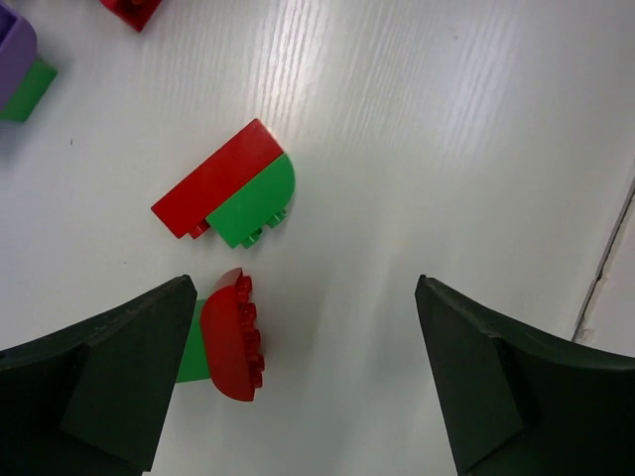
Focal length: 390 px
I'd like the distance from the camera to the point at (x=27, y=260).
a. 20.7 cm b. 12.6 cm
a. 20.7 cm
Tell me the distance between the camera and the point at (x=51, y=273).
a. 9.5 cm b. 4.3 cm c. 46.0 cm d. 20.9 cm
d. 20.9 cm
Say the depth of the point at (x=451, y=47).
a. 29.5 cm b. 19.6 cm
b. 19.6 cm
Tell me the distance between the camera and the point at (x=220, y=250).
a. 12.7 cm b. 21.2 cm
b. 21.2 cm
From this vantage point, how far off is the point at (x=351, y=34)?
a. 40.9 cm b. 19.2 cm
b. 19.2 cm
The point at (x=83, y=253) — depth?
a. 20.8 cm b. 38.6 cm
a. 20.8 cm
